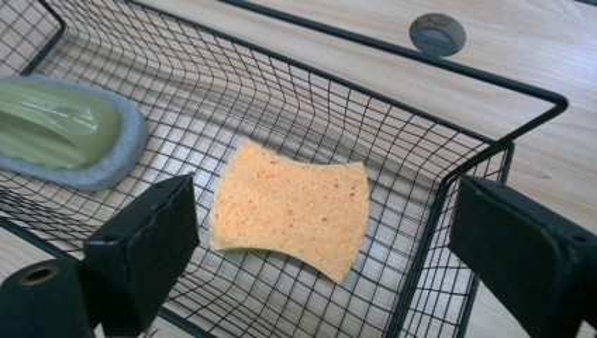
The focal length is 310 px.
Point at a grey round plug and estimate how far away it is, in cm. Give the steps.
Pixel: (435, 33)
Opposite edges: (409, 35), (465, 35)
Span in the image = 465 - 409 = 56 px
Actual span ≈ 4.9 cm
Distance = focal length × actual span / span in the image = 310 × 4.9 / 56 = 27.1 cm
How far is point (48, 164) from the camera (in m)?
0.215
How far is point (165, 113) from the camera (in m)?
0.255
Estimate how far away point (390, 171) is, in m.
0.228
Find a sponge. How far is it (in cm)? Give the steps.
Pixel: (292, 209)
Opposite edges: (218, 186), (365, 227)
Span in the image = √((365 - 218)² + (227 - 186)²) = 153 px
Actual span ≈ 9.9 cm
Distance = focal length × actual span / span in the image = 310 × 9.9 / 153 = 20.1 cm
